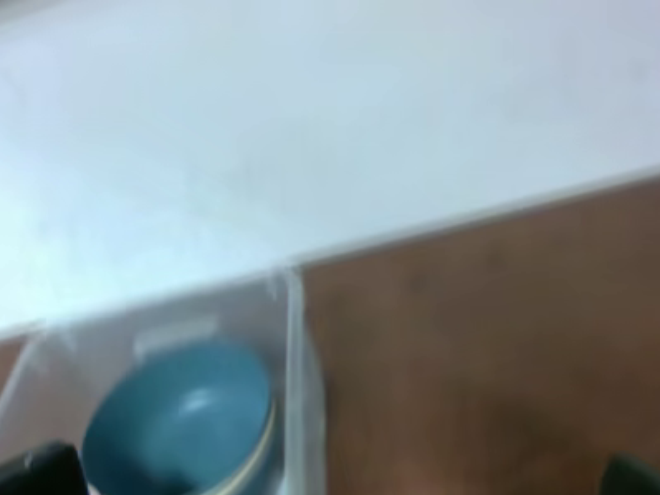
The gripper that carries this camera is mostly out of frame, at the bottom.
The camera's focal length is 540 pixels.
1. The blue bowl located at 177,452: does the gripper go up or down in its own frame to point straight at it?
Down
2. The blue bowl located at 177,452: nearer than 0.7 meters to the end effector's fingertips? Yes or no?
Yes
